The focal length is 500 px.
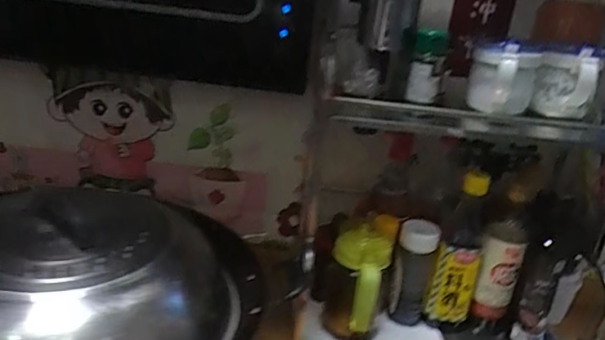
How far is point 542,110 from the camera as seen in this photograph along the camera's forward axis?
69.5cm

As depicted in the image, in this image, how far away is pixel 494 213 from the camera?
732mm

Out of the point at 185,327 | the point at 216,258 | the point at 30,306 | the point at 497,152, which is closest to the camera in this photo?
the point at 30,306

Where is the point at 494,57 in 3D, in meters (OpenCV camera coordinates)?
(0.243, -0.142, 0.633)

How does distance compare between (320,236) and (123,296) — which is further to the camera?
(320,236)

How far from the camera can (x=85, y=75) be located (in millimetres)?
683

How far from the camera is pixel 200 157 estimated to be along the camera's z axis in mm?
815

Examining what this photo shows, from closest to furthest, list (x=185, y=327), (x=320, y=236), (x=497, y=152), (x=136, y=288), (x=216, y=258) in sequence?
(x=136, y=288), (x=185, y=327), (x=216, y=258), (x=320, y=236), (x=497, y=152)

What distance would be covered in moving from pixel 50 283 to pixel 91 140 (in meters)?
0.408

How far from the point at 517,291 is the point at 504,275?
3.6cm

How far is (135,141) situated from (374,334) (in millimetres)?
475

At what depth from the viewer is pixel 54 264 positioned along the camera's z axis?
46.7 centimetres

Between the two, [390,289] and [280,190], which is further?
[280,190]

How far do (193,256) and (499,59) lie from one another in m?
0.450

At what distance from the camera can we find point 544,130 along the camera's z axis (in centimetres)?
66.8

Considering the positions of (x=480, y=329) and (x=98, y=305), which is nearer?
(x=98, y=305)

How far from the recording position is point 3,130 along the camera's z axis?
2.578 ft

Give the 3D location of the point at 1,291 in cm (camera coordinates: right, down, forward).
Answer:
(-25.6, 10.3, 42.5)

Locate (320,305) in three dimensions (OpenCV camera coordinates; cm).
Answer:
(2.7, 20.2, 74.8)

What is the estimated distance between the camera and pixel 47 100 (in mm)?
757

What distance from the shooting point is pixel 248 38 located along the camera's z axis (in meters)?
0.719

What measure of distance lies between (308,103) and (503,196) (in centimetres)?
32.0

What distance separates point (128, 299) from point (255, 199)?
40.9 centimetres
